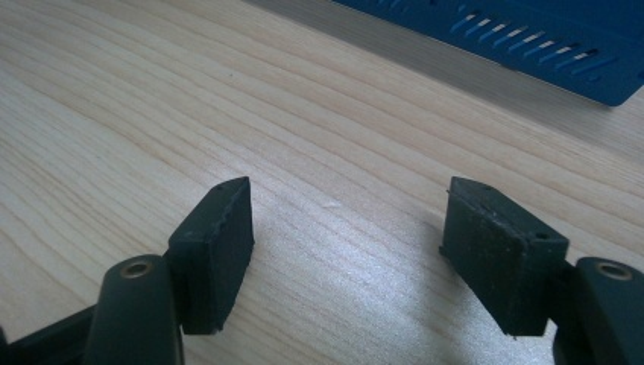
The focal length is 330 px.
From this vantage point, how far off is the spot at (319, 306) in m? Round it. 0.10
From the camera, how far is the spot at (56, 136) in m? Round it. 0.13
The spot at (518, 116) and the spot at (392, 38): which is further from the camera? spot at (392, 38)
